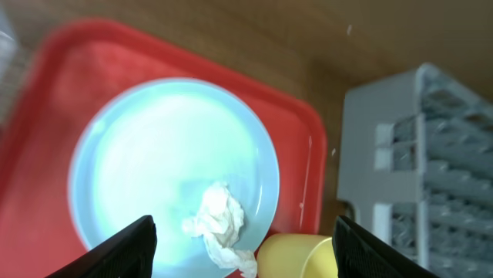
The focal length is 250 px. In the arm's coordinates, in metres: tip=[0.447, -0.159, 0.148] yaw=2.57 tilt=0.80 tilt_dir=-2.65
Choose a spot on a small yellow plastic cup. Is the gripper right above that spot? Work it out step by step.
Small yellow plastic cup: pixel (295, 255)
Going straight down, the gripper lands at: (170, 208)
Offset right in the picture: about 0.091 m
Offset up in the picture: about -0.036 m
Picture right, in the arm's axes = (cos(yaw), sin(yaw)) = (cos(2.57), sin(2.57)) = (-0.841, 0.541)
Picture up, in the arm's axes = (-sin(yaw), cos(yaw)) = (-0.541, -0.841)
Move = offset right * picture right + offset up * picture up = 0.091 * (-0.841, 0.541) + (-0.036) * (-0.541, -0.841) = (-0.057, 0.080) m
Target = tip + move = (0.447, -0.159) + (-0.057, 0.080) = (0.390, -0.079) m
Length of the move = sqrt((-0.057)^2 + 0.080^2) = 0.098 m
Lined up (within 0.02 m)? 0.098 >= 0.02, so no
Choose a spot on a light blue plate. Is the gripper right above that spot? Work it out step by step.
Light blue plate: pixel (175, 137)
Going straight down, the gripper lands at: (170, 208)
Offset right in the picture: about -0.001 m
Offset up in the picture: about 0.065 m
Picture right, in the arm's axes = (cos(yaw), sin(yaw)) = (cos(2.57), sin(2.57)) = (-0.841, 0.541)
Picture up, in the arm's axes = (-sin(yaw), cos(yaw)) = (-0.541, -0.841)
Move = offset right * picture right + offset up * picture up = -0.001 * (-0.841, 0.541) + 0.065 * (-0.541, -0.841) = (-0.034, -0.055) m
Target = tip + move = (0.447, -0.159) + (-0.034, -0.055) = (0.413, -0.214) m
Length of the move = sqrt((-0.034)^2 + (-0.055)^2) = 0.065 m
Lined up (within 0.02 m)? 0.065 >= 0.02, so no
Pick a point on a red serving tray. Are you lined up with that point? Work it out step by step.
Red serving tray: pixel (98, 58)
Going straight down, the gripper lands at: (170, 208)
Offset right in the picture: about -0.074 m
Offset up in the picture: about 0.130 m
Picture right, in the arm's axes = (cos(yaw), sin(yaw)) = (cos(2.57), sin(2.57)) = (-0.841, 0.541)
Picture up, in the arm's axes = (-sin(yaw), cos(yaw)) = (-0.541, -0.841)
Move = offset right * picture right + offset up * picture up = -0.074 * (-0.841, 0.541) + 0.130 * (-0.541, -0.841) = (-0.008, -0.149) m
Target = tip + move = (0.447, -0.159) + (-0.008, -0.149) = (0.439, -0.308) m
Length of the move = sqrt((-0.008)^2 + (-0.149)^2) = 0.149 m
Lined up (within 0.02 m)? 0.149 >= 0.02, so no
